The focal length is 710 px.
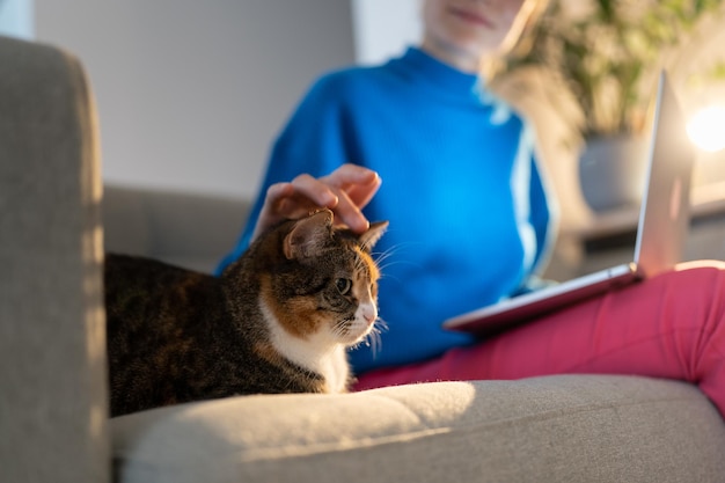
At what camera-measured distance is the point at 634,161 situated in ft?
7.50

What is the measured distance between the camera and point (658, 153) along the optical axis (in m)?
1.07

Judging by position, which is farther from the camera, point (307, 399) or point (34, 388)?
point (307, 399)

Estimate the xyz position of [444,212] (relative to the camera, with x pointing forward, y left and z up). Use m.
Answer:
(1.36, -0.16, 0.06)

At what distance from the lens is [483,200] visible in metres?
1.46

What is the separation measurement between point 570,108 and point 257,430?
8.16ft

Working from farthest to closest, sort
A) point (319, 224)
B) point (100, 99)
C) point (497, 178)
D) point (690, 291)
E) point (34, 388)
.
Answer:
point (100, 99)
point (497, 178)
point (690, 291)
point (319, 224)
point (34, 388)

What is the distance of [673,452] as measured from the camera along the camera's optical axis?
803 millimetres

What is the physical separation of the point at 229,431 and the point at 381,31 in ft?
7.41

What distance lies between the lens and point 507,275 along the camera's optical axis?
1.46 metres

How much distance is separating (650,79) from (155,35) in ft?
5.66

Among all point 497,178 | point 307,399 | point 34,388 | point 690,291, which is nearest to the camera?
point 34,388

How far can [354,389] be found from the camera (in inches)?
39.9

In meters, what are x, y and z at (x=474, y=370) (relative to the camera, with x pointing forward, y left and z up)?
(1.14, -0.18, -0.21)

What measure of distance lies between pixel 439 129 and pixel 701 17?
4.74ft

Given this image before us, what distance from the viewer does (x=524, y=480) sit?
62 cm

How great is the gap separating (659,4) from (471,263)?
4.83 ft

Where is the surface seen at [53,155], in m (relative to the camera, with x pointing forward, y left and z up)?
(0.51, 0.22, 0.06)

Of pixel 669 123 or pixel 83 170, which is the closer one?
pixel 83 170

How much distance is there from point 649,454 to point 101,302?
585 millimetres

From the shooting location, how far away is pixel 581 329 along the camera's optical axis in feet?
3.55

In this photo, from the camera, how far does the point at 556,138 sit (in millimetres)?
2766
